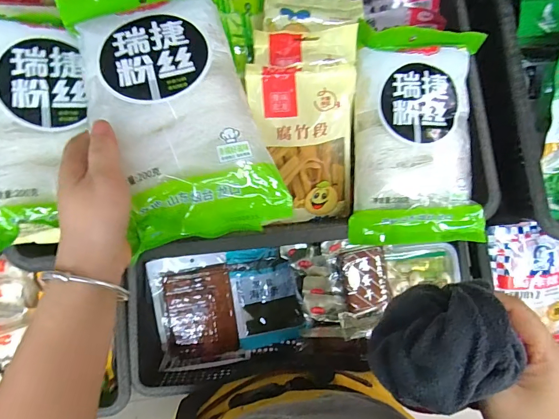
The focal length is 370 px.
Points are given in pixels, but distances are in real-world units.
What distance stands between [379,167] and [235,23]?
0.251m

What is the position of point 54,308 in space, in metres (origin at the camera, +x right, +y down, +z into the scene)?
(-0.151, 0.066, 0.247)

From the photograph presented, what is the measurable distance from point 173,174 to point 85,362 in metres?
0.151

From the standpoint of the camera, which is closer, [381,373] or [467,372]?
[467,372]

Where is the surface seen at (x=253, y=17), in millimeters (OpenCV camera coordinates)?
(-33, -239, 461)

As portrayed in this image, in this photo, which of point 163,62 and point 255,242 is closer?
point 163,62

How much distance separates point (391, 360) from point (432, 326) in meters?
0.050

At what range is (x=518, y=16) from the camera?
0.463 meters

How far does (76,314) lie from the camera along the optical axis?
0.255 metres

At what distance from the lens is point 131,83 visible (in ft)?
1.020

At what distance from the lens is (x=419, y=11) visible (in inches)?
18.89

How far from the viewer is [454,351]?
23.5cm

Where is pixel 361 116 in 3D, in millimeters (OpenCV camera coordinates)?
(97, -110, 437)

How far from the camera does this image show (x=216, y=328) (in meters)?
0.691

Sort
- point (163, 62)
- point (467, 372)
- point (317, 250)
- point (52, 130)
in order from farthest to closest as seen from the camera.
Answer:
point (317, 250) → point (52, 130) → point (163, 62) → point (467, 372)

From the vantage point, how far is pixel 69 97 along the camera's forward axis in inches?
14.48

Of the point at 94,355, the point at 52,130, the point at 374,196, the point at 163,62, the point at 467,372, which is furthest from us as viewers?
the point at 374,196

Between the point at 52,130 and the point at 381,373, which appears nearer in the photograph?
the point at 381,373

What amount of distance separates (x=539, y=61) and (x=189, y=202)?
494 mm

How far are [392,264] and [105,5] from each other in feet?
1.830

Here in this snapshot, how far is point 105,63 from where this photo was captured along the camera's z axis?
1.039 feet

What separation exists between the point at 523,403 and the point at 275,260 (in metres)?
0.473

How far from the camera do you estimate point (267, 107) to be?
0.409 metres
